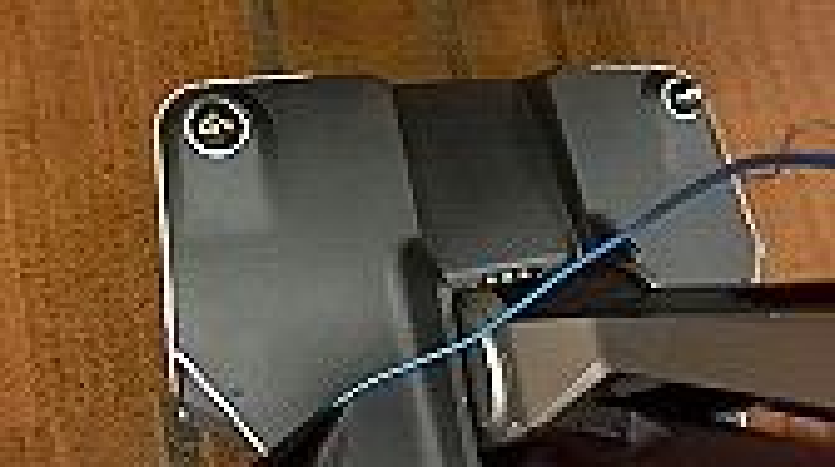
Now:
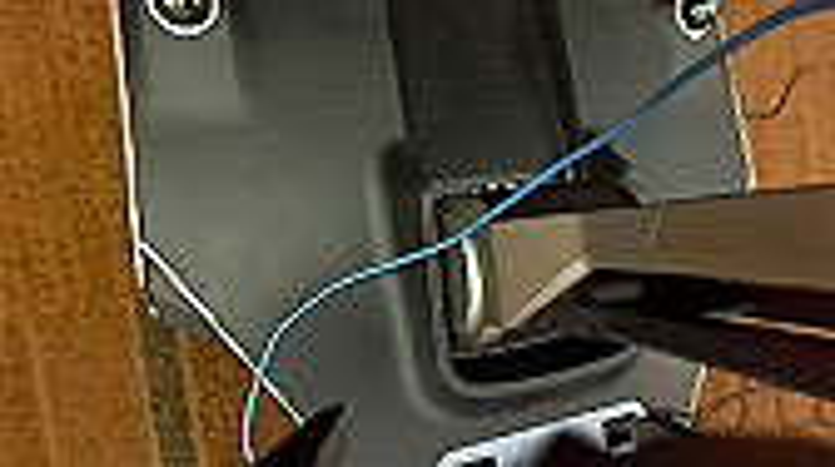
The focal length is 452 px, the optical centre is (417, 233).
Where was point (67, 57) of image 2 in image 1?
[105, 168]
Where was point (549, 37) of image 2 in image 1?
[545, 126]
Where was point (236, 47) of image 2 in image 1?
[263, 163]
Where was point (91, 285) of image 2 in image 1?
[120, 384]
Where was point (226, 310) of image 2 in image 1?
[254, 412]
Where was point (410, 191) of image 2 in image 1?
[428, 287]
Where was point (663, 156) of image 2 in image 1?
[669, 232]
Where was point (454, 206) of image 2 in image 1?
[470, 300]
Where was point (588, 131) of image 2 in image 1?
[594, 215]
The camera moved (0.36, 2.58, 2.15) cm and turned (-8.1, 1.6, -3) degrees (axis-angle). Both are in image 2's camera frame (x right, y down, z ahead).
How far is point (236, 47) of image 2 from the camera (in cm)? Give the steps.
Match in image 1: (263, 163)
Lens distortion: small
Without the rotation = (263, 163) rotated by (8.1, -1.6, 3) degrees = (249, 86)
Parallax in y = 86 − 47 = 39 px
Pixels from centre = 86 − 233 = -147 px
Depth = (focal length × move down − pixels from centre × move ahead) ÷ parallax = (452 × 2.58 − (-147) × 2.15) ÷ 39 = (1166.16 − (-316.05)) ÷ 39 = 1482.21 ÷ 39 = 38.0 cm
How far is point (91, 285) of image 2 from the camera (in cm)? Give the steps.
Match in image 1: (120, 384)
Lens distortion: small
Without the rotation = (120, 384) rotated by (8.1, -1.6, 3) degrees = (106, 302)
Parallax in y = 302 − 285 = 17 px
Pixels from centre = 302 − 233 = 69 px
Depth = (focal length × move down − pixels from centre × move ahead) ÷ parallax = (452 × 2.58 − 69 × 2.15) ÷ 17 = (1166.16 − 148.35) ÷ 17 = 1017.81 ÷ 17 = 59.9 cm
